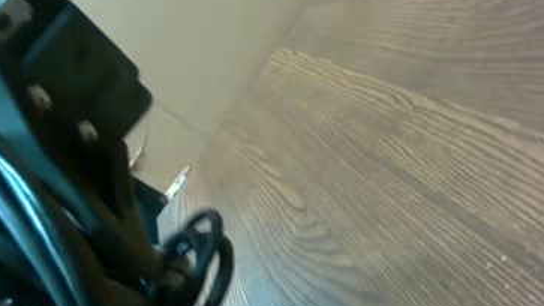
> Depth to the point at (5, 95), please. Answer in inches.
4.8 inches
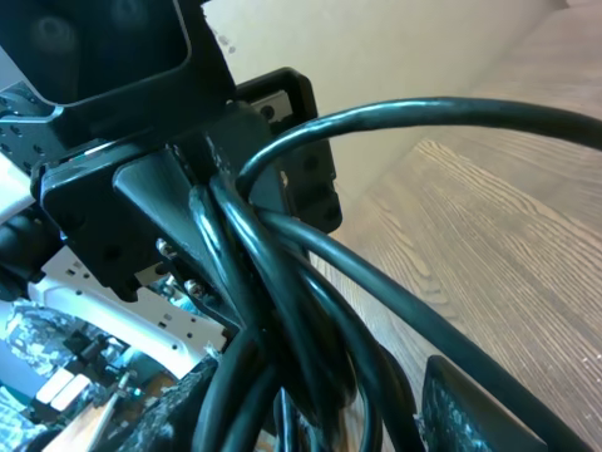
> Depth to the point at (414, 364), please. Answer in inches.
17.8 inches
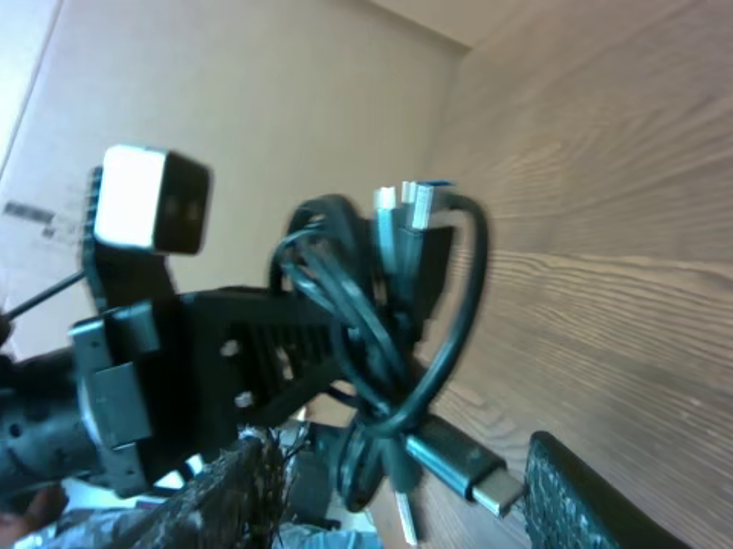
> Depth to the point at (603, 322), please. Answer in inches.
14.5 inches
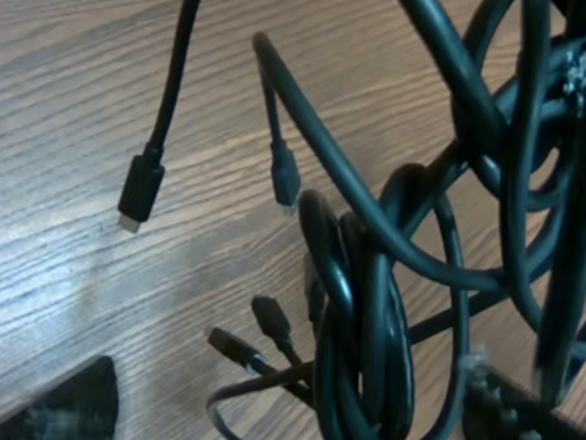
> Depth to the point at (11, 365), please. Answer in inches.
10.5 inches
